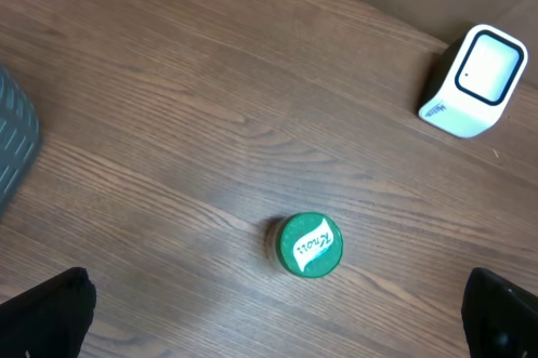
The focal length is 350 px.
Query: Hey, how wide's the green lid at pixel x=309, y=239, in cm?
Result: 6.7cm
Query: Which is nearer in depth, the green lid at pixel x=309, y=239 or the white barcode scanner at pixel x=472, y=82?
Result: the green lid
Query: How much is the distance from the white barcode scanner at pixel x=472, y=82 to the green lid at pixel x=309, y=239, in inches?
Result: 12.0in
